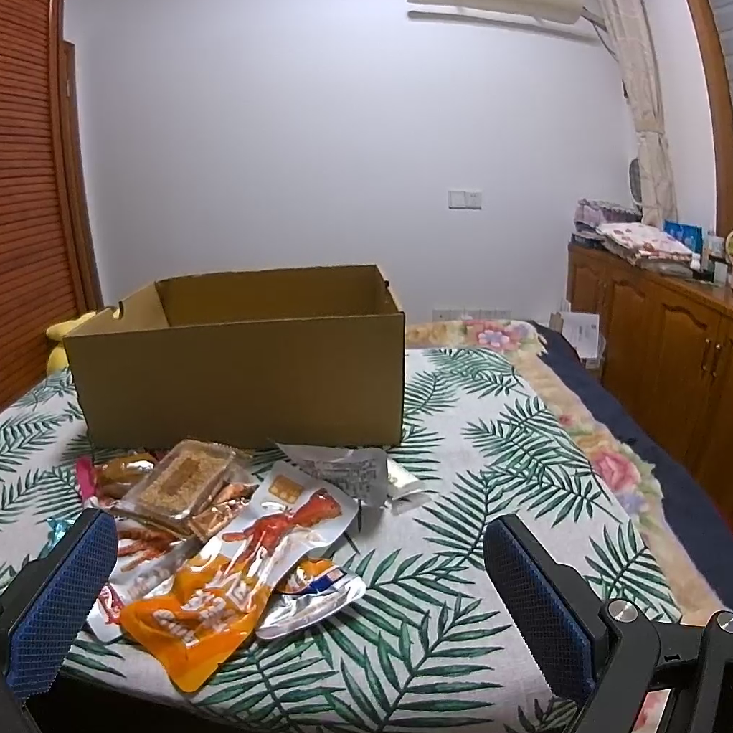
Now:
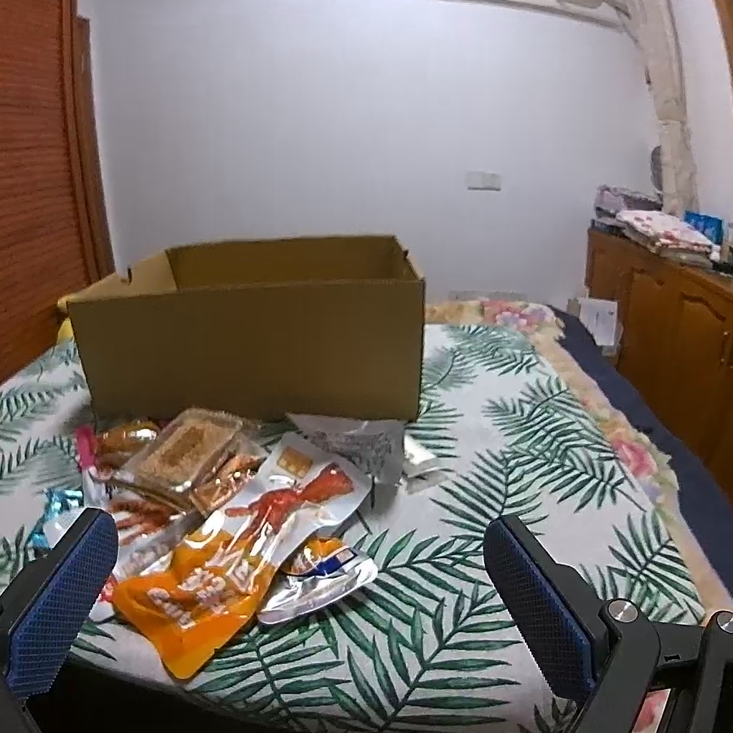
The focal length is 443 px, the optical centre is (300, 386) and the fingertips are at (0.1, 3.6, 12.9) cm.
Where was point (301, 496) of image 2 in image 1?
[293, 521]
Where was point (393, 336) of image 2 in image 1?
[376, 367]
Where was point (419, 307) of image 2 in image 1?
[400, 339]
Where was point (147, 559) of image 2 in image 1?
[150, 582]
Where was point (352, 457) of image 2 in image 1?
[339, 483]
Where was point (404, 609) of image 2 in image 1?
[392, 622]
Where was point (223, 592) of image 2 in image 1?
[224, 611]
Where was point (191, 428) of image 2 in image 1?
[187, 459]
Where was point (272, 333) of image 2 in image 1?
[261, 367]
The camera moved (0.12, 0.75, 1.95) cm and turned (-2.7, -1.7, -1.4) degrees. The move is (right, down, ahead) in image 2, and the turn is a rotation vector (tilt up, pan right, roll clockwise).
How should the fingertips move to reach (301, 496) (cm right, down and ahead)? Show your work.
In image 1: (293, 521)
Lens distortion: small
Without the rotation = (293, 521) rotated by (2.7, 1.7, 1.4) degrees = (303, 498)
Shift in x = 303 - 301 = 2 px, too small to triangulate
Depth by eye: about 26.8 cm
Right of the camera: about 0.1 cm
Down from the camera: about 6.8 cm
Offset = (right, down, depth) - fingertips = (0.1, 6.8, 26.8) - (0.1, 3.6, 12.9) = (0.0, 3.2, 13.9) cm
If I closed now, would that point be between the fingertips? no
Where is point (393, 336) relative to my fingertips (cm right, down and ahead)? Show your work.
In image 1: (376, 367)
Lens distortion: too large to triangulate
Depth by eye: about 33.4 cm
Right of the camera: about 7.2 cm
Down from the camera: about -3.9 cm
Offset = (right, down, depth) - fingertips = (7.2, -3.9, 33.4) - (0.1, 3.6, 12.9) = (7.1, -7.5, 20.5) cm
If I closed now, would that point be between the fingertips? no
